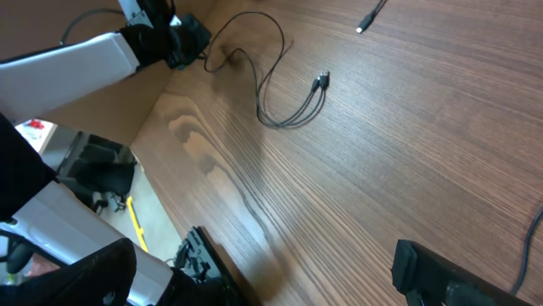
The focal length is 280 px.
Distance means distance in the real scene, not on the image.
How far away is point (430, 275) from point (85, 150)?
251.2 centimetres

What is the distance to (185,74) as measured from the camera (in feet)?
2.413

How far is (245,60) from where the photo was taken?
0.613 m

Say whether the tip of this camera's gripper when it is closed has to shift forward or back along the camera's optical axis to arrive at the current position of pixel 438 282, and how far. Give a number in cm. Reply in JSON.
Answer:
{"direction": "back", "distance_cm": 2.1}

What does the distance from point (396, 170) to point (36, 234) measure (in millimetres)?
428

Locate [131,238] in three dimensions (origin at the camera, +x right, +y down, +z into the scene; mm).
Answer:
(-1053, 661, 2107)

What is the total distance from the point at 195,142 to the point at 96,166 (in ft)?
6.222

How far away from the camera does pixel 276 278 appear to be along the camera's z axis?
0.453 meters

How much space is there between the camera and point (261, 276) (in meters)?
0.469

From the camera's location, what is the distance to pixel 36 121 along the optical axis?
1633 mm

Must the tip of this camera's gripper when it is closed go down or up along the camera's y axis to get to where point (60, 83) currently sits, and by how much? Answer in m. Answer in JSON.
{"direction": "up", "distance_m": 0.113}

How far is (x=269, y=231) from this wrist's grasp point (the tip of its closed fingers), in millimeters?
399

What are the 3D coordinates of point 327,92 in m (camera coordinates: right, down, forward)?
(0.101, -0.104, 0.477)

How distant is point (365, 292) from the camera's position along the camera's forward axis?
1.224 ft

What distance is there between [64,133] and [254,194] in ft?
7.253

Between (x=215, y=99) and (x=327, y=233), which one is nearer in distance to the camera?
(x=327, y=233)

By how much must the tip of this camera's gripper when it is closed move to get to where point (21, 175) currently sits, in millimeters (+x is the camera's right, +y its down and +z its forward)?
(-232, -13, 161)

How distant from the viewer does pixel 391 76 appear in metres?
0.420

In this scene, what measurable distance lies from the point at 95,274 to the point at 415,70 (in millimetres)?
447

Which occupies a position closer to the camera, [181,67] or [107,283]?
[107,283]

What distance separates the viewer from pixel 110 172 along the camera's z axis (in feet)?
7.136

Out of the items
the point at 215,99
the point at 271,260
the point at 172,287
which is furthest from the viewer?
the point at 215,99

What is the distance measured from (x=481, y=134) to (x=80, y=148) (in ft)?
7.972

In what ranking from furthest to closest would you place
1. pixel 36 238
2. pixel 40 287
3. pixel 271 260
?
pixel 271 260 → pixel 36 238 → pixel 40 287

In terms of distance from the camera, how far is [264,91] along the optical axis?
560 millimetres

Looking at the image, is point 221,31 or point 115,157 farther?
point 115,157

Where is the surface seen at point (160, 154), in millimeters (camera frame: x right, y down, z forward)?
(-282, 4, 718)
